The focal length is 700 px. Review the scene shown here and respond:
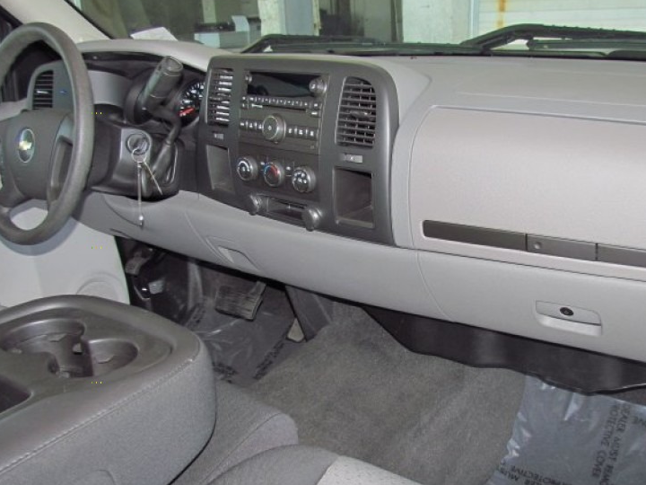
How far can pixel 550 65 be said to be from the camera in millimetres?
1861

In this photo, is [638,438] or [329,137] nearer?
[329,137]

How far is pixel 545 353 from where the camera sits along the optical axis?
2006 mm

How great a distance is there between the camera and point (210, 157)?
82.2 inches

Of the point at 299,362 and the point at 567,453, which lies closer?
the point at 567,453

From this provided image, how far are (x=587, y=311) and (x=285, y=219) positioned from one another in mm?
829

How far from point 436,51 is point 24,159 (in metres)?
1.20

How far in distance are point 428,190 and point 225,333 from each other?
152 cm

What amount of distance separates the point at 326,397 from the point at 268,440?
0.94 m

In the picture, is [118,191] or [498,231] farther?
[118,191]

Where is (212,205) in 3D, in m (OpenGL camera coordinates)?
(-0.33, 0.11, -2.15)

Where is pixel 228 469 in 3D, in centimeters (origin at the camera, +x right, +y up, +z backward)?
(-17, -40, -124)

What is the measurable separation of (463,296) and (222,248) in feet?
2.87

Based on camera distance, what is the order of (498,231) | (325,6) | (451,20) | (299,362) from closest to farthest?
(498,231), (299,362), (451,20), (325,6)

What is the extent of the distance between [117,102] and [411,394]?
4.40ft

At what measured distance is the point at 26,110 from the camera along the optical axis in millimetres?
2082

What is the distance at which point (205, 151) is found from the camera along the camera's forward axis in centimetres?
208

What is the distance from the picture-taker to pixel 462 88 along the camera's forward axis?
5.55 feet

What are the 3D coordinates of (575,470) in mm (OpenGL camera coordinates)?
(754, -679, -2017)

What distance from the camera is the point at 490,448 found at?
2121mm

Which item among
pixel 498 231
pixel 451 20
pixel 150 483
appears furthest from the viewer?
pixel 451 20

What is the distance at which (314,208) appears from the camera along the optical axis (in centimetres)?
181

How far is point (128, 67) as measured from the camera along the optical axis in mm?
2303
